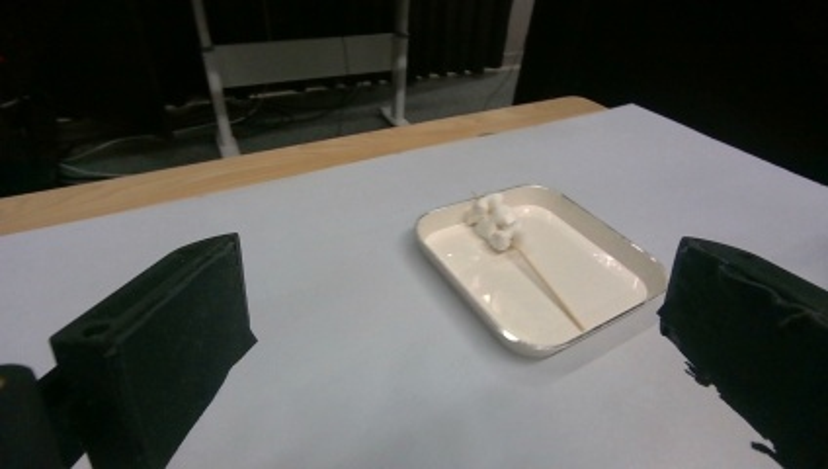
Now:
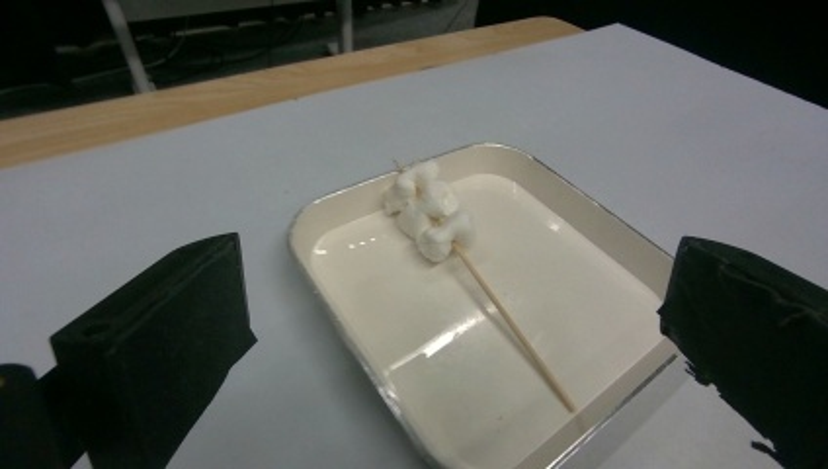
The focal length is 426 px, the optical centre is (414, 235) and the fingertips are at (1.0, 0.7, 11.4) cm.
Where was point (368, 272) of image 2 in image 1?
[459, 255]
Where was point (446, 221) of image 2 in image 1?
[507, 228]
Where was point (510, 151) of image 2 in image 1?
[547, 191]
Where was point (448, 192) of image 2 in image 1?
[508, 211]
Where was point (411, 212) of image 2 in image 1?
[485, 222]
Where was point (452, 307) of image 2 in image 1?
[511, 276]
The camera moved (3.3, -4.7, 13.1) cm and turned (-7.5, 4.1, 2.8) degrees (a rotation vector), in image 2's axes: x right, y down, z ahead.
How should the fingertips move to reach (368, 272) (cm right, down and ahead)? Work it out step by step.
In image 1: (459, 255)
Lens distortion: small
Without the rotation = (459, 255) rotated by (7.5, -4.1, -2.8) degrees = (428, 198)
Parallax in y = 198 - 272 = -74 px
Pixels from centre = 198 - 235 = -37 px
Depth = (focal length * move down - pixels from centre * move ahead) / parallax = (426 * (-4.7) - (-37) * 13.1) / (-74) = (-2002.2 - (-484.7)) / (-74) = -1517.5 / (-74) = 20.5 cm
Right of the camera = (x - centre x) * depth / focal length = (368 - 414) * 20.5 / 426 = -2.2 cm
Down from the camera = (y - centre y) * depth / focal length = (272 - 235) * 20.5 / 426 = 1.8 cm
Offset = (right, down, depth) - fingertips = (-2.2, 1.8, 20.5) - (1.0, 0.7, 11.4) = (-3.2, 1.1, 9.1) cm
Between the fingers? no
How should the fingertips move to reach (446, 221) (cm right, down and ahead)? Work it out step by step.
In image 1: (507, 228)
Lens distortion: small
Without the rotation = (507, 228) rotated by (7.5, -4.1, -2.8) degrees = (475, 168)
Parallax in y = 168 - 221 = -53 px
Pixels from centre = 168 - 235 = -67 px
Depth = (focal length * move down - pixels from centre * move ahead) / parallax = (426 * (-4.7) - (-67) * 13.1) / (-53) = (-2002.2 - (-877.7)) / (-53) = -1124.5 / (-53) = 21.2 cm
Right of the camera = (x - centre x) * depth / focal length = (446 - 414) * 21.2 / 426 = 1.6 cm
Down from the camera = (y - centre y) * depth / focal length = (221 - 235) * 21.2 / 426 = -0.7 cm
Offset = (right, down, depth) - fingertips = (1.6, -0.7, 21.2) - (1.0, 0.7, 11.4) = (0.6, -1.4, 9.8) cm
Between the fingers? no
